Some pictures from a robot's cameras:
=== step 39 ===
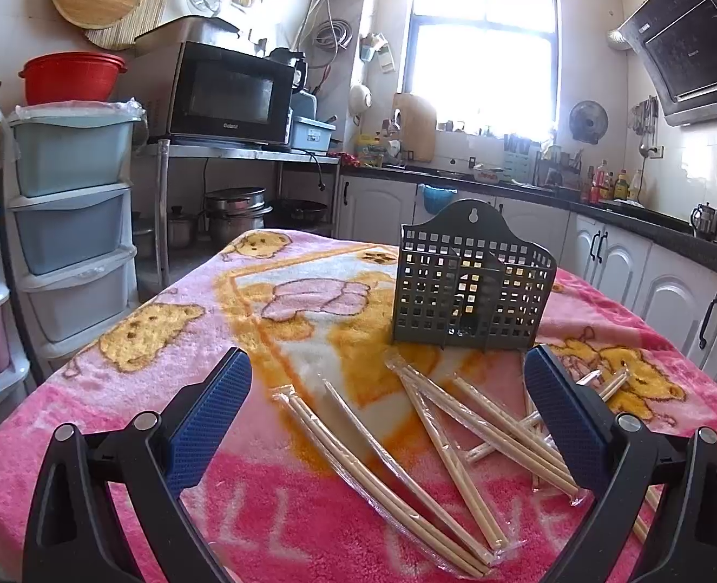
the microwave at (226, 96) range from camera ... 75.7 cm
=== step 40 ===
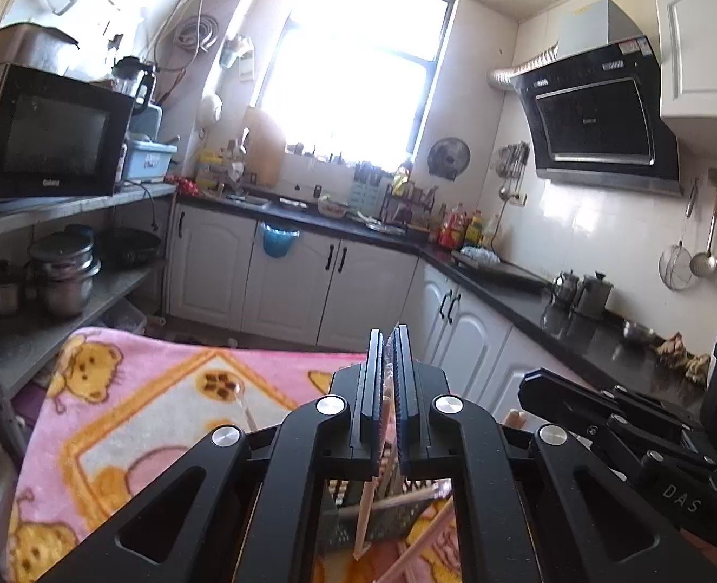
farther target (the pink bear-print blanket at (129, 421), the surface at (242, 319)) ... The surface at (242, 319)
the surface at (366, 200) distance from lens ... 208.1 cm
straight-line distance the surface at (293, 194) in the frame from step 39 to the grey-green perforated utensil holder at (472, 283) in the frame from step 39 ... 170.7 cm
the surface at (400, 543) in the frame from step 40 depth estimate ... 33.0 cm
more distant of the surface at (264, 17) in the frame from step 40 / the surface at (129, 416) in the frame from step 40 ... The surface at (264, 17) in the frame from step 40
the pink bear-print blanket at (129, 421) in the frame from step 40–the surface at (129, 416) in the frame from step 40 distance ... 1.0 cm
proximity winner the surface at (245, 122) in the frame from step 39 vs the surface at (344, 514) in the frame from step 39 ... The surface at (344, 514) in the frame from step 39
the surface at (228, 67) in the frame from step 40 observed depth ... 154.6 cm
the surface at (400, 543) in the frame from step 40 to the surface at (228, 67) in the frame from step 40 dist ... 219.6 cm
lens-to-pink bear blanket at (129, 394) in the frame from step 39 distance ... 23.1 cm
